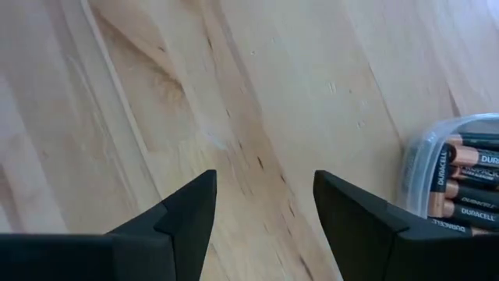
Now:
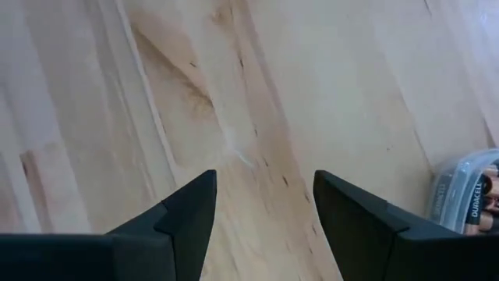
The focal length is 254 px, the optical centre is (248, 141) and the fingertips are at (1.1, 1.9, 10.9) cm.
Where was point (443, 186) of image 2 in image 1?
[412, 158]
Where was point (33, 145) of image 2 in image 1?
out of view
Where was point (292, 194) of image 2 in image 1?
[267, 175]
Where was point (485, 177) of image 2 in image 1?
[450, 146]
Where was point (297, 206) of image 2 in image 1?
[273, 187]
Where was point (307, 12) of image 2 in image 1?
out of view
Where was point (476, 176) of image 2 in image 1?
[439, 144]
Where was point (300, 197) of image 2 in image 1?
[275, 178]
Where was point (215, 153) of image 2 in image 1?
[188, 138]
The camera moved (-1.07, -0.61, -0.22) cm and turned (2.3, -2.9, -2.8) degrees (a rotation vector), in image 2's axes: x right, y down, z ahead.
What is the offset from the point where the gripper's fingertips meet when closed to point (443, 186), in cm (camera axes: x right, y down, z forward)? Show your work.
Match in image 1: (412, 158)
Lens distortion: small, but the parallax is too slight for a reliable depth
Estimated depth ≈ 17.5 cm
Right of the camera ≈ 13.7 cm
Down from the camera ≈ 3.2 cm
From the fingertips = (right, down, depth) - fingertips = (13.7, 3.2, 17.5) - (1.1, 1.9, 10.9) = (12.6, 1.3, 6.6) cm
Would closing now pinch that exact spot? no
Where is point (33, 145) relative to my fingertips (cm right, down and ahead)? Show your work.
Match in image 1: out of view, so can't triangulate
Estimated depth ≈ 22.6 cm
Right of the camera ≈ -19.4 cm
Down from the camera ≈ 0.4 cm
From the fingertips = (right, down, depth) - fingertips = (-19.4, 0.4, 22.6) - (1.1, 1.9, 10.9) = (-20.5, -1.5, 11.7) cm
Would closing now pinch that exact spot? no
